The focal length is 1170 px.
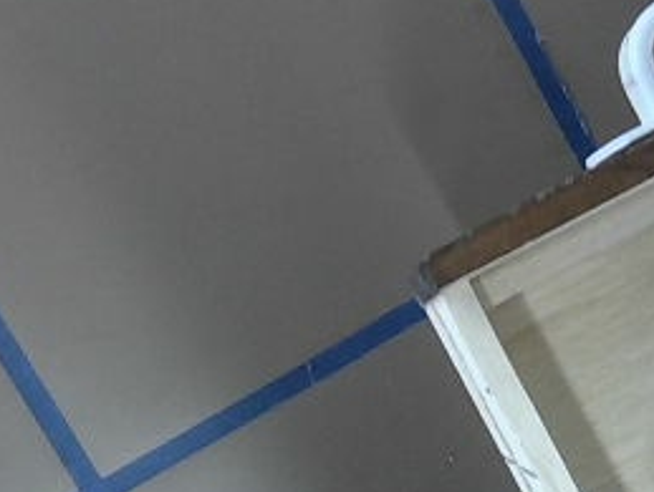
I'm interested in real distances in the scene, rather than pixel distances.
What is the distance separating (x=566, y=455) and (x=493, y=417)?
0.098 feet

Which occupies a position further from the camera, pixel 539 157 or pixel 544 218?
pixel 539 157

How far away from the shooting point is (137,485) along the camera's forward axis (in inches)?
18.30

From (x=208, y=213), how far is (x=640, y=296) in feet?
0.621

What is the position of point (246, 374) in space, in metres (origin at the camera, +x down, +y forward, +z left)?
(0.052, 0.469, 0.032)

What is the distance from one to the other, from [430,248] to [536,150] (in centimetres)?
5.9

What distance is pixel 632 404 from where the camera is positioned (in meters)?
0.348

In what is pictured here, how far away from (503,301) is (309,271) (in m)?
0.138

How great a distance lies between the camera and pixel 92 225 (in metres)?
0.470

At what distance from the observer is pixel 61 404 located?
46.6cm

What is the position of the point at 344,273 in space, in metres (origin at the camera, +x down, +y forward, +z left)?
(0.011, 0.472, -0.007)

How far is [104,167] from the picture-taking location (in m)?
0.472

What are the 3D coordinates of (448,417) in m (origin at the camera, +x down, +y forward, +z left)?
(0.070, 0.470, -0.049)

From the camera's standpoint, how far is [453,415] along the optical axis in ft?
1.543

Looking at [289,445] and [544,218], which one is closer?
[544,218]

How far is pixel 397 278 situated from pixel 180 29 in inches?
5.15

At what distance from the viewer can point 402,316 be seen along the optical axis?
0.472 metres

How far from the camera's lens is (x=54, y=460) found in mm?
464

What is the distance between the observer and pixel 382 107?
18.76 inches

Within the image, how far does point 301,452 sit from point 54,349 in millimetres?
106
